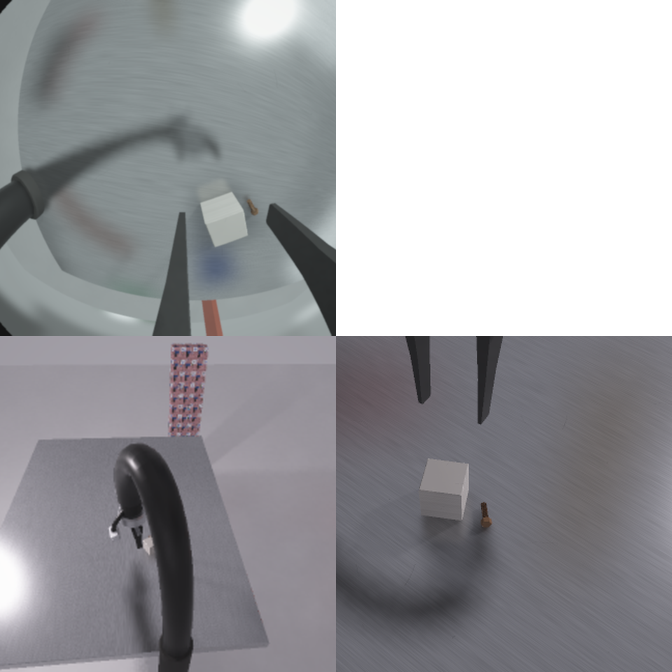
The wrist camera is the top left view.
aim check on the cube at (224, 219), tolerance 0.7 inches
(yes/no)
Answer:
no
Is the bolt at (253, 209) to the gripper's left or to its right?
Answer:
right
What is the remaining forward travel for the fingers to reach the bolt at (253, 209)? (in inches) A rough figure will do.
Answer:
3
